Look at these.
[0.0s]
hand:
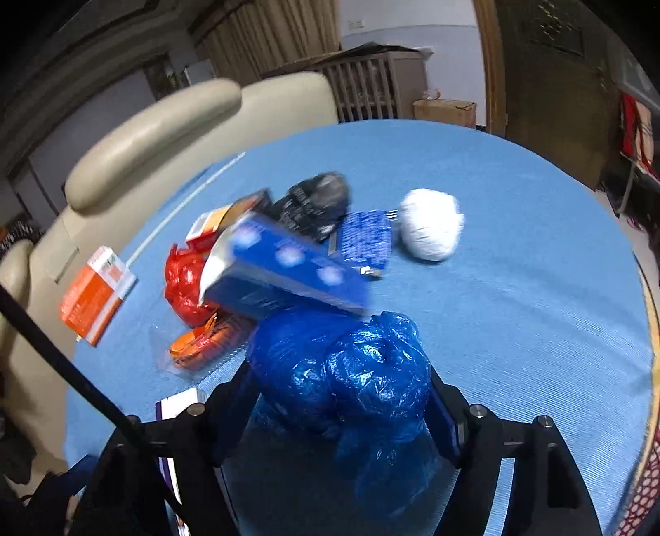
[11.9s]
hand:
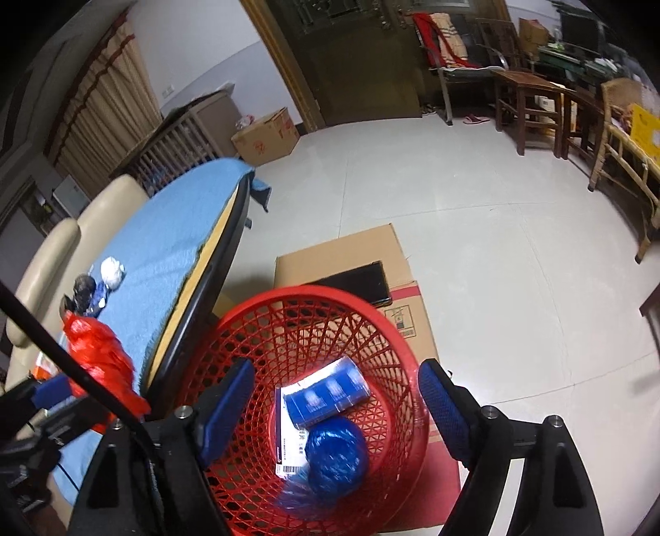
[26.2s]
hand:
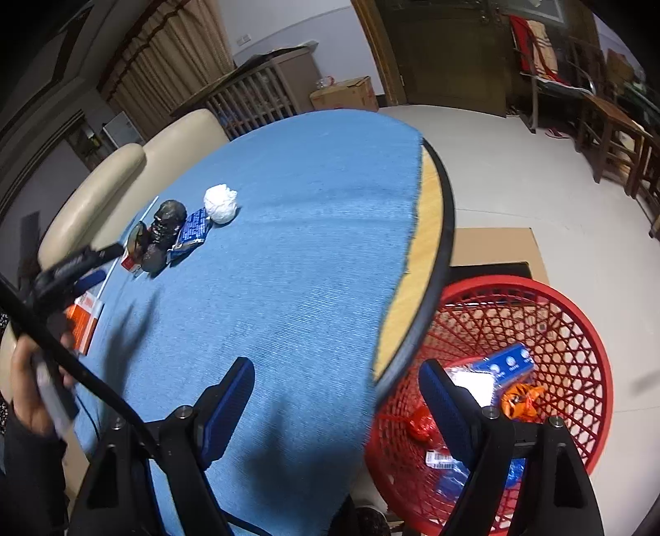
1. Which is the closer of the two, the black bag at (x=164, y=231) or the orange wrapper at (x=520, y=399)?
the orange wrapper
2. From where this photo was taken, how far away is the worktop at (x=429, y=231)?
about 20.1 centimetres
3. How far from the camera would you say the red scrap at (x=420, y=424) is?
about 22.6 centimetres
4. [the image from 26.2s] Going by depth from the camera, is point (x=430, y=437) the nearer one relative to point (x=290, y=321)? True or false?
false
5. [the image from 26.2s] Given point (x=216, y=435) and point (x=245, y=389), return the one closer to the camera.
point (x=216, y=435)
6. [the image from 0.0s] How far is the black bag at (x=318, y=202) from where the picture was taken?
about 17.6 centimetres
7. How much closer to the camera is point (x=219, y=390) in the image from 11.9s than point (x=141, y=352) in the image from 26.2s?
16.3 centimetres
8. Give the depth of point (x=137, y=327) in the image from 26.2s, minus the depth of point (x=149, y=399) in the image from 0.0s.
11.2 centimetres
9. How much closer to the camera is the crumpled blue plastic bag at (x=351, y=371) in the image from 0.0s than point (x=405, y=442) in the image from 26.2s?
13.8 centimetres
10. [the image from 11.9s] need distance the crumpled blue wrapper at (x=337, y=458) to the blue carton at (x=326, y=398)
about 6.3 centimetres
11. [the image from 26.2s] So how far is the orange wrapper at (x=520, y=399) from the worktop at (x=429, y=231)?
about 20.8 centimetres
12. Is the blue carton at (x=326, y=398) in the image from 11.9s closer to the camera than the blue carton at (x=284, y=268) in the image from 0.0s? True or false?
false
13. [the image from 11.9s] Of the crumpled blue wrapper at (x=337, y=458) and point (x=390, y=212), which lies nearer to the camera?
the crumpled blue wrapper at (x=337, y=458)
